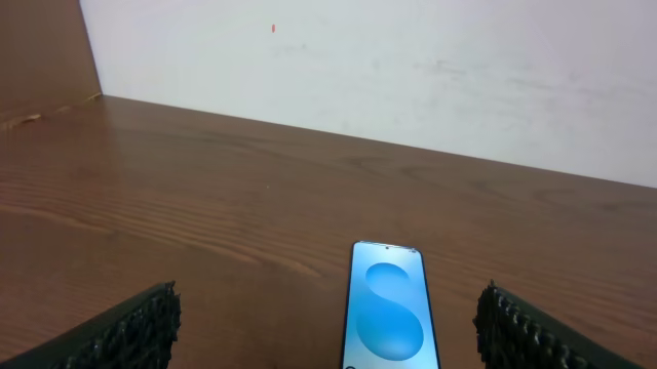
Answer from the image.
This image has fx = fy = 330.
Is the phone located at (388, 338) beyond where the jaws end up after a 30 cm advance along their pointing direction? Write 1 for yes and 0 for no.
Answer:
0
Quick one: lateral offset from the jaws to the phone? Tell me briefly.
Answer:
Something like 4.6 cm to the right.
